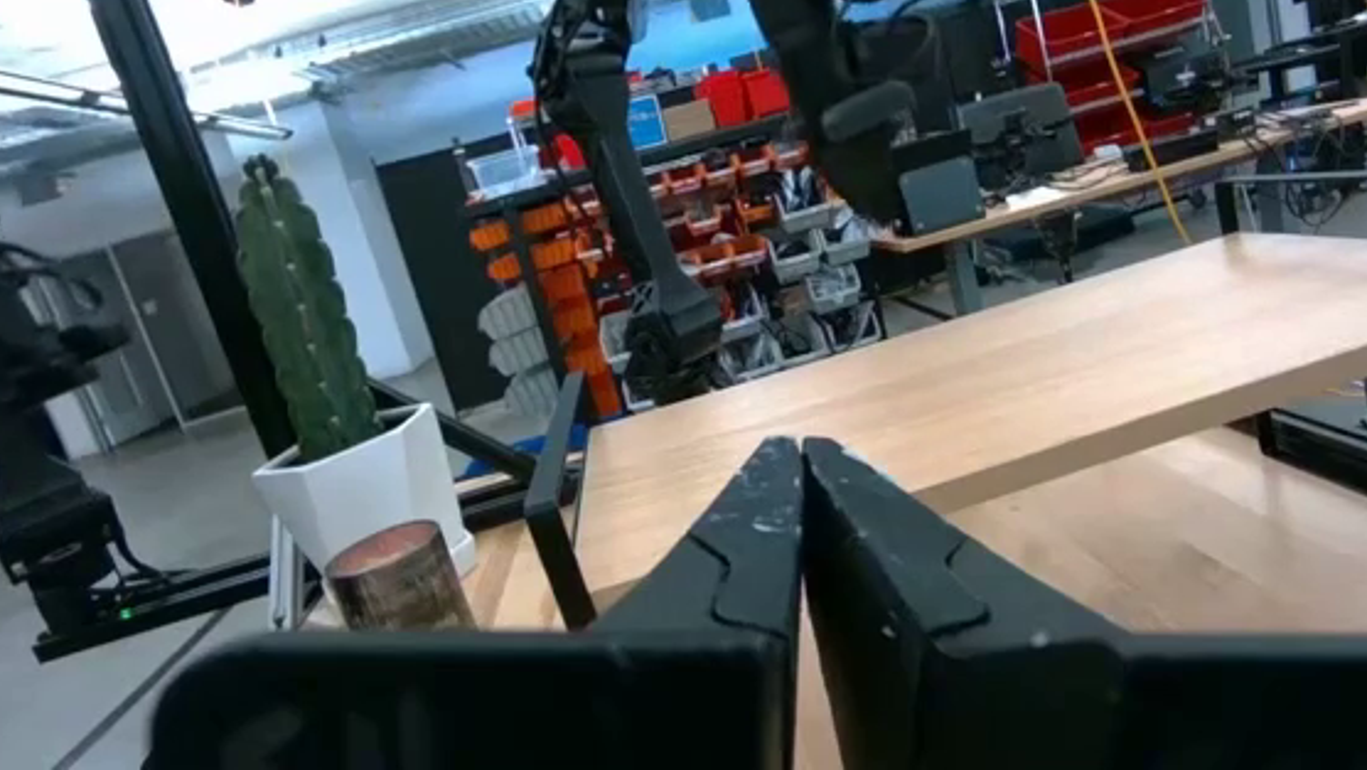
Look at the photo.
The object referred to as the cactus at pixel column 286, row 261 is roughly 236 millimeters long.
